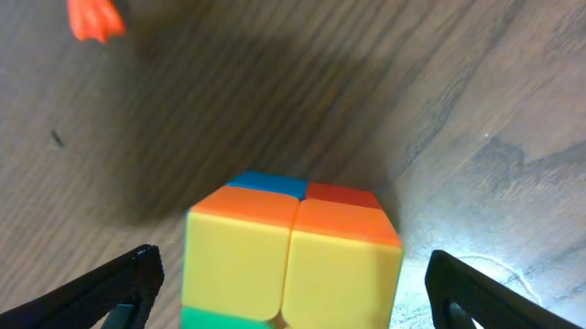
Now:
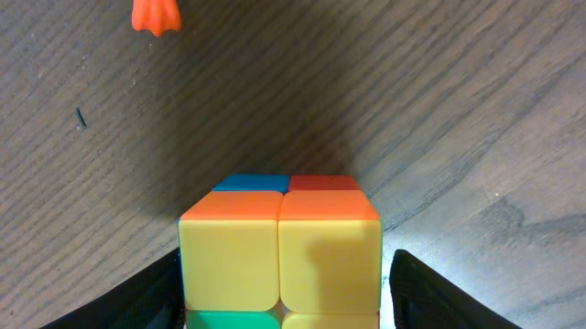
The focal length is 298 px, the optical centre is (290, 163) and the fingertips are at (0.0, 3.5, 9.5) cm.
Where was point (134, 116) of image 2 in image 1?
[102, 126]
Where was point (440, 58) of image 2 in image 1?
[387, 4]
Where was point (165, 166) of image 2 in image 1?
[139, 170]
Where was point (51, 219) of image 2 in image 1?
[48, 239]
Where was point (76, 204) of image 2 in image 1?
[67, 222]
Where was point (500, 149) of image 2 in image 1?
[478, 84]
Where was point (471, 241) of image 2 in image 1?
[468, 192]
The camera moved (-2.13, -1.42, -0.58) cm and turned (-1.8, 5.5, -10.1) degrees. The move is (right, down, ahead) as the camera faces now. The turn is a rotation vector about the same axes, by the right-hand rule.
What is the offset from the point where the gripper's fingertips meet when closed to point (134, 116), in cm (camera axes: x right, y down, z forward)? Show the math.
In image 1: (102, 126)
Lens distortion: small
Without the rotation = (102, 126) rotated by (1.8, -5.5, 10.1) degrees = (69, 76)
Parallax in x = 69 - 134 = -65 px
Pixels from centre = 69 - 290 = -221 px
Depth = (focal length × move right - pixels from centre × move ahead) / parallax = (298 × (-2.13) - (-221) × (-0.58)) / (-65) = (-634.74 - 128.18) / (-65) = -762.92 / (-65) = 11.7 cm
Right of the camera = (x - centre x) × depth / focal length = (134 - 290) × 11.7 / 298 = -6.1 cm
Down from the camera = (y - centre y) × depth / focal length = (116 - 163) × 11.7 / 298 = -1.8 cm
From the fingertips = (right, down, depth) - fingertips = (-6.1, -1.8, 11.7) - (0.0, 3.5, 9.5) = (-6.1, -5.3, 2.2) cm
If I closed now, would that point be between the fingertips? no
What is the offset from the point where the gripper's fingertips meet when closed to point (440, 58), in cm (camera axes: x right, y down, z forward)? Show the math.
In image 1: (387, 4)
Lens distortion: small
Without the rotation = (387, 4) rotated by (1.8, -5.5, 10.1) degrees = (384, 14)
Parallax in x = 384 - 440 = -56 px
Pixels from centre = 384 - 290 = 94 px
Depth = (focal length × move right - pixels from centre × move ahead) / parallax = (298 × (-2.13) - 94 × (-0.58)) / (-56) = (-634.74 - (-54.52)) / (-56) = -580.22 / (-56) = 10.4 cm
Right of the camera = (x - centre x) × depth / focal length = (440 - 290) × 10.4 / 298 = 5.2 cm
Down from the camera = (y - centre y) × depth / focal length = (58 - 163) × 10.4 / 298 = -3.7 cm
From the fingertips = (right, down, depth) - fingertips = (5.2, -3.7, 10.4) - (0.0, 3.5, 9.5) = (5.2, -7.2, 0.9) cm
If I closed now, would that point be between the fingertips? no
